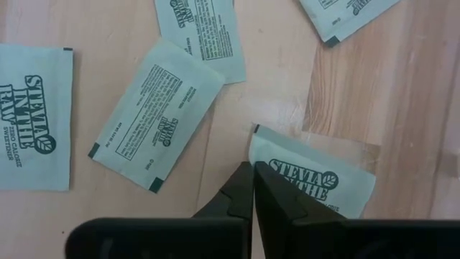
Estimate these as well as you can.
- In three-dimensional space, how far apart are the rectangular paper sachet at <339, 16> and the packet at <167, 100> (metres)? Round it.
- 0.09 metres
- How wide should I open the fingers to get around the packet at <167, 100> (metres)? Round it.
- 0.04 metres
- Need to know how long the packet at <167, 100> is before moving on. Give it in metres. Round it.
- 0.06 metres
- How far does the camera sit from the green-and-white Stevia sachet at <36, 67> (metres)? Round it.
- 0.10 metres
